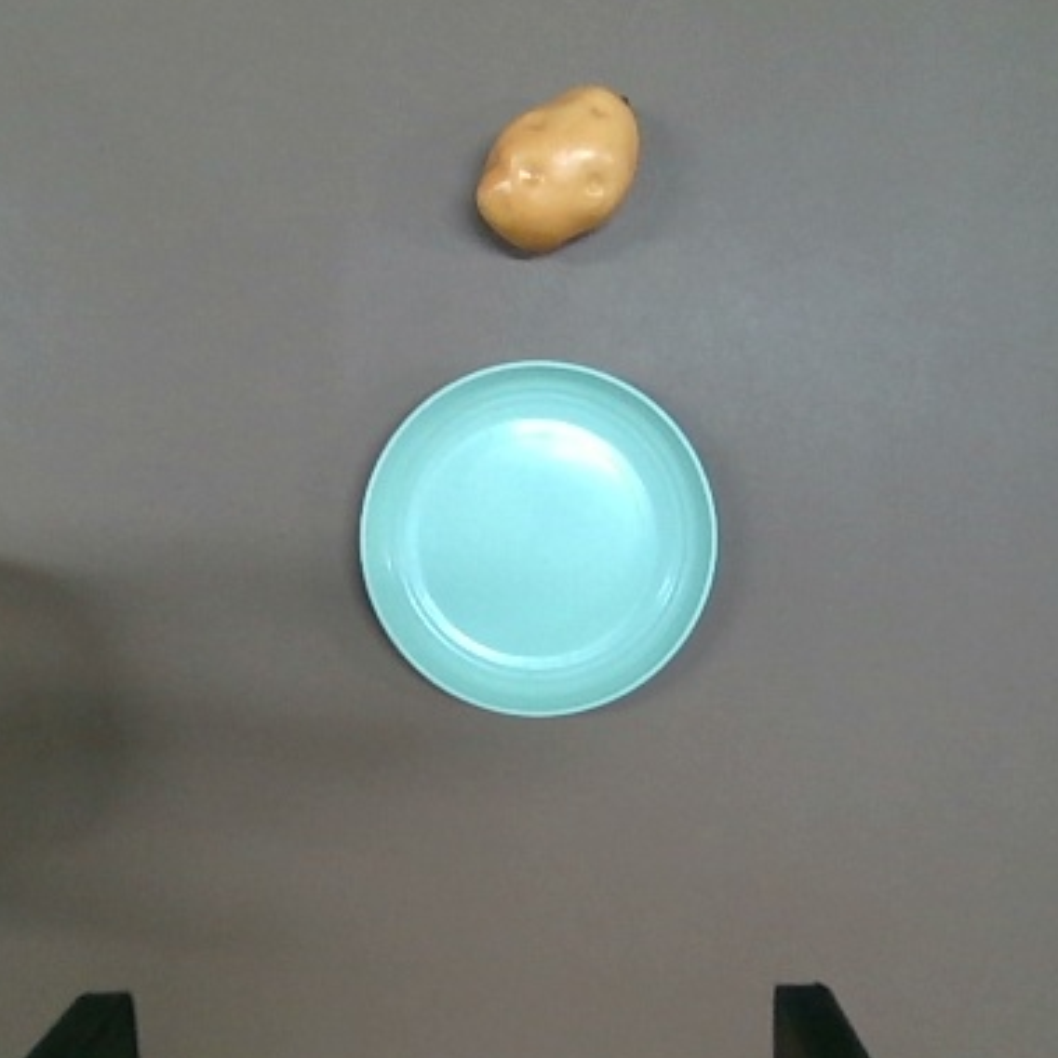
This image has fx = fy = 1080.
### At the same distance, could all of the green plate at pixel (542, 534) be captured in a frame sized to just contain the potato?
no

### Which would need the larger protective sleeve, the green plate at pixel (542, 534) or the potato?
the green plate

